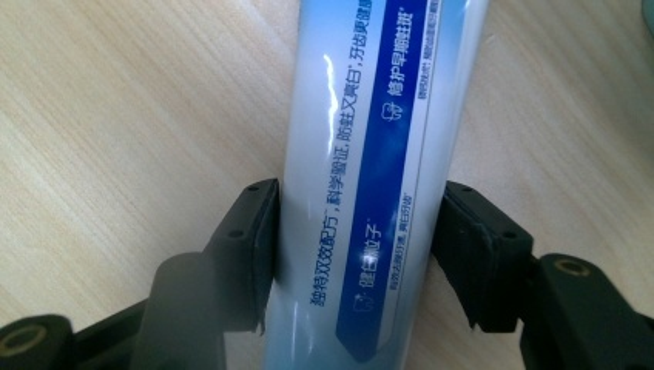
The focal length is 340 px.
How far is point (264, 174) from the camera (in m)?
0.108
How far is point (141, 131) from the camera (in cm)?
10.6
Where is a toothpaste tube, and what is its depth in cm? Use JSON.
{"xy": [387, 51], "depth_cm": 7.1}
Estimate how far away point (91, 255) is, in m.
0.110
